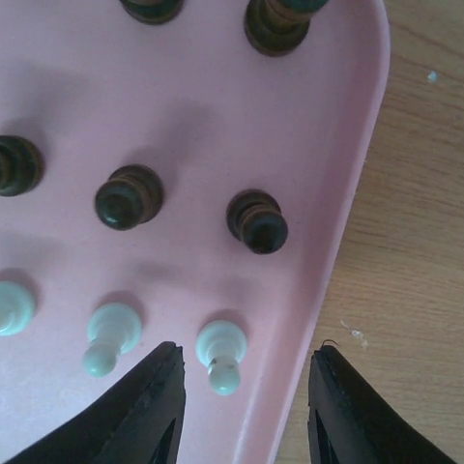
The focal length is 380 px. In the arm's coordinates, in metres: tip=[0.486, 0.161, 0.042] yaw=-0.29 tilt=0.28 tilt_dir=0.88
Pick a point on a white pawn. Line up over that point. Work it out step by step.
White pawn: at (5, 306)
Spot straight below the gripper: (243, 326)
Offset right in the picture ≈ -0.066 m
Offset up in the picture ≈ 0.012 m
Picture right, in the arm's axes = (cos(yaw), sin(yaw)) = (cos(-0.29), sin(-0.29)) = (0.958, -0.286)
Picture up, in the arm's axes = (-sin(yaw), cos(yaw)) = (0.286, 0.958)
Move = offset right × picture right + offset up × picture up = -0.066 × (0.958, -0.286) + 0.012 × (0.286, 0.958) = (-0.060, 0.030) m
Goal = tip + move = (0.486, 0.161) + (-0.060, 0.030) = (0.426, 0.191) m
Length of the move = √((-0.060)² + 0.030²) = 0.067 m
Lined up before the move (within 0.02 m)? 0.067 ≥ 0.02, so no
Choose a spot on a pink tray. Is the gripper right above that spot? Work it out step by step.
Pink tray: at (109, 91)
Spot straight below the gripper: (243, 326)
Offset right in the picture ≈ -0.036 m
Offset up in the picture ≈ 0.069 m
Picture right, in the arm's axes = (cos(yaw), sin(yaw)) = (cos(-0.29), sin(-0.29)) = (0.958, -0.286)
Picture up, in the arm's axes = (-sin(yaw), cos(yaw)) = (0.286, 0.958)
Move = offset right × picture right + offset up × picture up = -0.036 × (0.958, -0.286) + 0.069 × (0.286, 0.958) = (-0.015, 0.076) m
Goal = tip + move = (0.486, 0.161) + (-0.015, 0.076) = (0.471, 0.237) m
Length of the move = √((-0.015)² + 0.076²) = 0.077 m
Lined up (within 0.02 m)? 0.077 ≥ 0.02, so no
